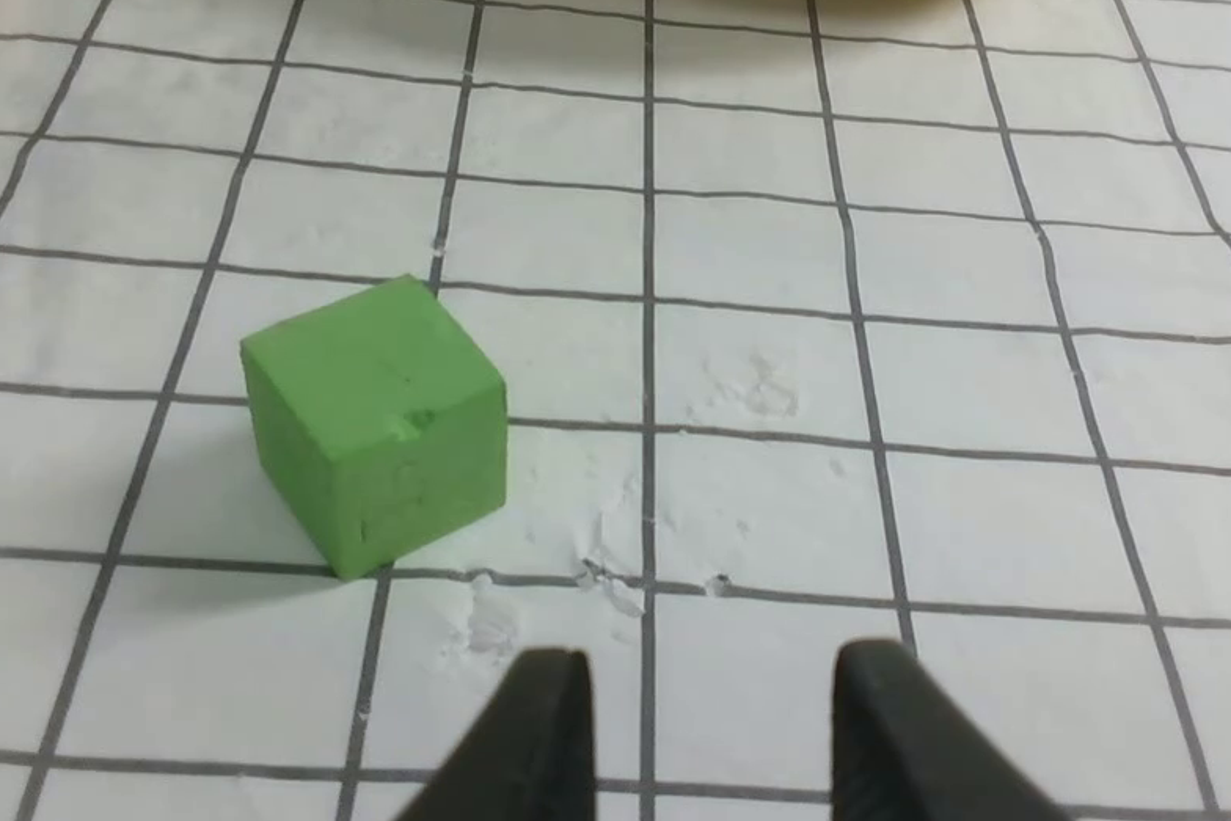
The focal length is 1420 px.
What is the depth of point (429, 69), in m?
0.373
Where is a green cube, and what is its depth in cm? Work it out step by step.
Position in the image: (376, 419)
Edge pixels: (329, 304), (434, 540)
Apparent size = sqrt((434 - 329)**2 + (540 - 304)**2) = 258 px
Real size ~ 4.7 cm
Depth = focal length * real size / apparent size = 1420 * 4.7 / 258 = 25.9 cm
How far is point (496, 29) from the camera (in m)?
0.391
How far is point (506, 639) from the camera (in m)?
0.249
